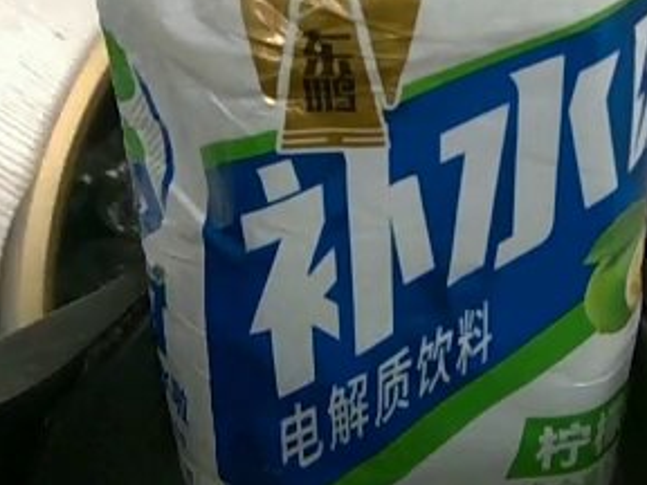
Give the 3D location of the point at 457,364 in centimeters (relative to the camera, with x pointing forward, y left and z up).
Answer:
(8.2, -1.3, -1.1)

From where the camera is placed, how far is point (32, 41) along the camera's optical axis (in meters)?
0.426

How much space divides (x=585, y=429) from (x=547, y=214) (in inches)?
0.99

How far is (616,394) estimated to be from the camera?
93 mm

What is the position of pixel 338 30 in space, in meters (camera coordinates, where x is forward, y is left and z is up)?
(0.073, -0.001, 0.018)

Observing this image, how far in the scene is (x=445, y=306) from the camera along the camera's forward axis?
80 mm

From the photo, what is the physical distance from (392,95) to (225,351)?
29 mm

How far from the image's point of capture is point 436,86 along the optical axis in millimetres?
73

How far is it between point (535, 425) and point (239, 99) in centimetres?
4.3

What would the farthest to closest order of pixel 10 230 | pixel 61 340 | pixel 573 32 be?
pixel 10 230
pixel 61 340
pixel 573 32

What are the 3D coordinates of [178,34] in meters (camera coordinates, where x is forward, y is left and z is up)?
(0.076, 0.012, 0.018)

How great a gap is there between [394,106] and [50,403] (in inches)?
1.54

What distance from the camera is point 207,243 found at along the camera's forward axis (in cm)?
8.2

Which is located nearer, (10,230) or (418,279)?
(418,279)

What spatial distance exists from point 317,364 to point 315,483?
0.013 meters

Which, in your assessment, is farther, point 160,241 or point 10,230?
point 10,230

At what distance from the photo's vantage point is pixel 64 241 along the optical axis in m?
0.185

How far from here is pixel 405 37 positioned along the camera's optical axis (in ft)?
0.237

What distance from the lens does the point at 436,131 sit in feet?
0.244

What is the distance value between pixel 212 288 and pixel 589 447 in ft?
0.138

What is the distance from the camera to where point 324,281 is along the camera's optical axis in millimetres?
80

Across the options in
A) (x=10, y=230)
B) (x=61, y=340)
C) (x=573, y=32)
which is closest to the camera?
(x=573, y=32)
